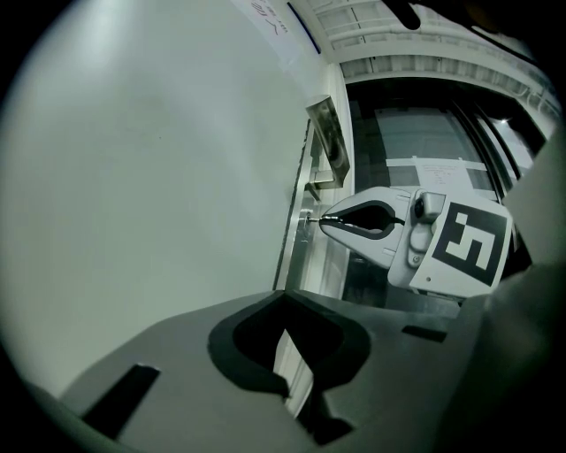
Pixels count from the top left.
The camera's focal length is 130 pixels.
Estimate the true distance between the spot at pixel [234, 168] and the spot at pixel [242, 259].
(a) 11.8 cm
(b) 8.2 cm
b
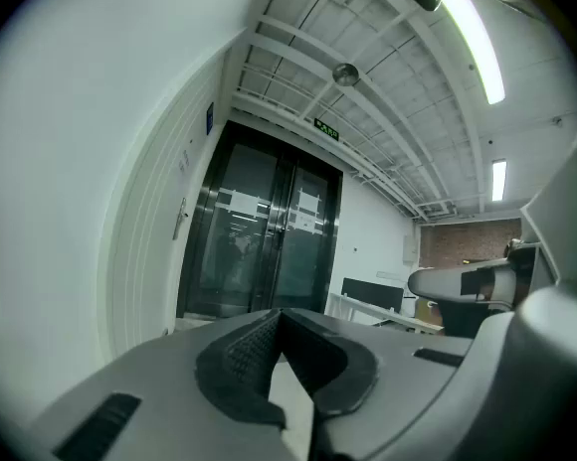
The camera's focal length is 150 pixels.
Estimate the true distance between the spot at pixel [182, 288] and the spot at pixel [325, 242].
(a) 95.4 cm
(b) 396.8 cm
(c) 809.2 cm
(d) 194.5 cm
d
